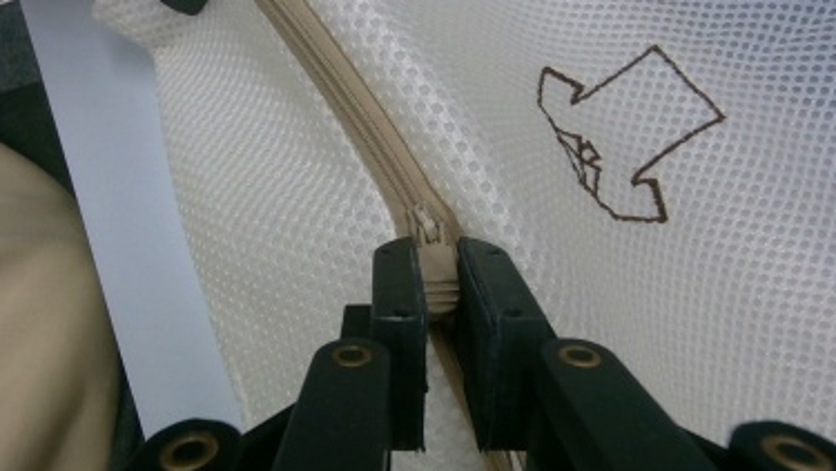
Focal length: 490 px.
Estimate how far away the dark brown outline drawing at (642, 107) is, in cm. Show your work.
Physical size ≈ 5.3 cm
Edge pixels: (575, 173), (681, 71)
Size in the image = √((681 - 575)² + (173 - 71)²) = 147 px
Depth = focal length · physical size / size in the image = 490 · 5.3 / 147 = 17.7 cm
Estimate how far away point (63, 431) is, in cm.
20.6
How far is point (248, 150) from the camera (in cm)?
13.8
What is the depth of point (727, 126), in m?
0.16
